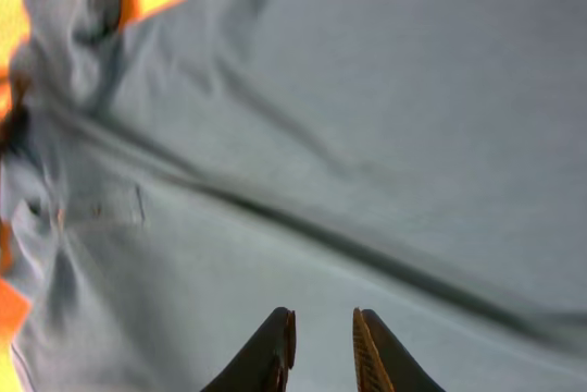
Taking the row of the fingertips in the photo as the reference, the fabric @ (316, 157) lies above it.
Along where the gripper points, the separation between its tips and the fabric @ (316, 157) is 7.4 inches.
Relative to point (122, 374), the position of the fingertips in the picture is higher.
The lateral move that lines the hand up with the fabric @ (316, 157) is 0.3 inches to the left.
